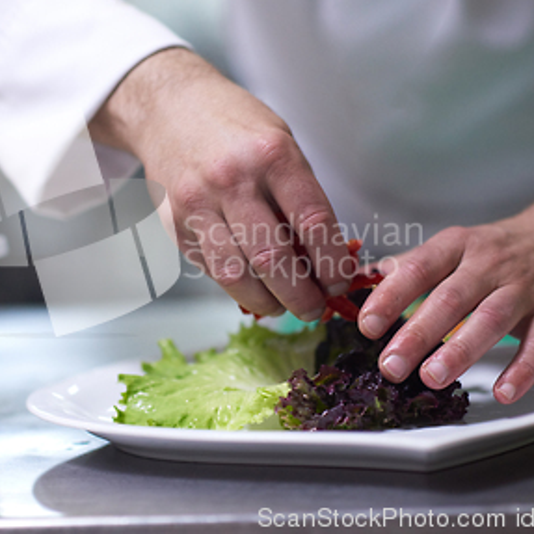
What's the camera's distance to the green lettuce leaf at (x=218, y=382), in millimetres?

440 millimetres

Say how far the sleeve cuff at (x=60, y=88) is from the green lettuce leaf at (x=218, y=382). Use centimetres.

19.1 centimetres

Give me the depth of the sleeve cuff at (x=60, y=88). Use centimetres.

53.7 centimetres

